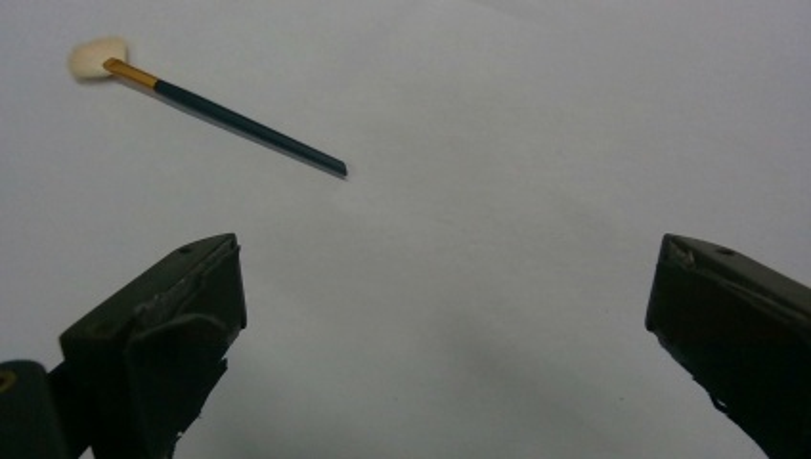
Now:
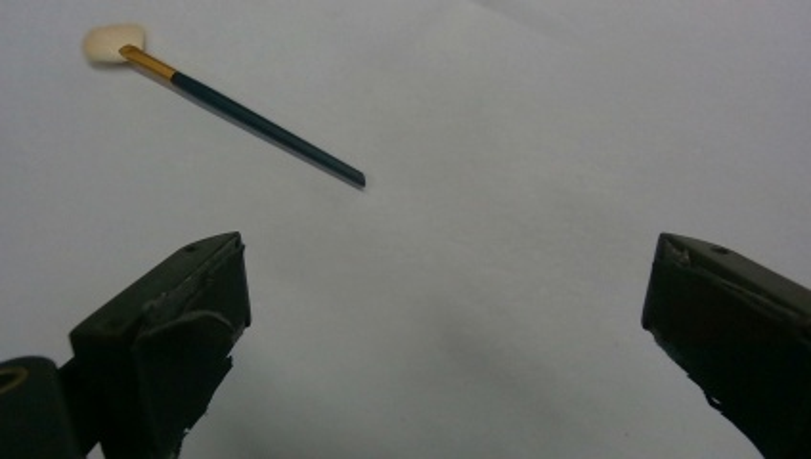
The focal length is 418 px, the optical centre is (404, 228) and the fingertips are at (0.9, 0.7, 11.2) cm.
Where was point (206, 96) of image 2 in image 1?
[189, 101]
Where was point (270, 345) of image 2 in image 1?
[270, 348]
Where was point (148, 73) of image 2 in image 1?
[132, 84]
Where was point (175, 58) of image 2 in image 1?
[157, 67]
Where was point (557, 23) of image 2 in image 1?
[535, 10]
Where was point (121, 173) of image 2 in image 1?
[110, 180]
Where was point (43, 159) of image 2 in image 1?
[33, 172]
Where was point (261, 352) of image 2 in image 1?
[261, 356]
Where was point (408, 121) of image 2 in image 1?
[389, 111]
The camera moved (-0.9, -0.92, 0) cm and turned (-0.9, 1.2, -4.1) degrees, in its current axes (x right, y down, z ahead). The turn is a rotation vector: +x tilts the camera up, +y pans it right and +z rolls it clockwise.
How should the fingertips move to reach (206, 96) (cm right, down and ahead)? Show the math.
Match in image 1: (189, 101)
Lens distortion: small
Without the rotation = (189, 101) rotated by (0.9, -1.2, 4.1) degrees = (187, 77)
Shift in x = 187 - 206 = -19 px
Pixels from centre = 187 - 404 = -217 px
Depth = (focal length · move right - pixels from centre · move ahead) / shift = (418 · (-0.9) - (-217) · 0) / (-19) = (-376.2 - 0) / (-19) = -376.2 / (-19) = 19.8 cm
Right of the camera = (x - centre x) · depth / focal length = (206 - 404) · 19.8 / 418 = -9.4 cm
Down from the camera = (y - centre y) · depth / focal length = (96 - 228) · 19.8 / 418 = -6.3 cm
From the fingertips = (right, down, depth) - fingertips = (-9.4, -6.3, 19.8) - (0.9, 0.7, 11.2) = (-10.3, -7.0, 8.6) cm
Between the fingers? no
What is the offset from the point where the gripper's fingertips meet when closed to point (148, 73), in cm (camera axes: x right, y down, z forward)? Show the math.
Match in image 1: (132, 84)
Lens distortion: small
Without the rotation = (132, 84) rotated by (0.9, -1.2, 4.1) degrees = (129, 55)
Shift in x = 129 - 148 = -19 px
Pixels from centre = 129 - 404 = -275 px
Depth = (focal length · move right - pixels from centre · move ahead) / shift = (418 · (-0.9) - (-275) · 0) / (-19) = (-376.2 - 0) / (-19) = -376.2 / (-19) = 19.8 cm
Right of the camera ≈ -12.3 cm
Down from the camera ≈ -7.5 cm
From the fingertips = (right, down, depth) - fingertips = (-12.3, -7.5, 19.8) - (0.9, 0.7, 11.2) = (-13.2, -8.2, 8.6) cm
Between the fingers? no
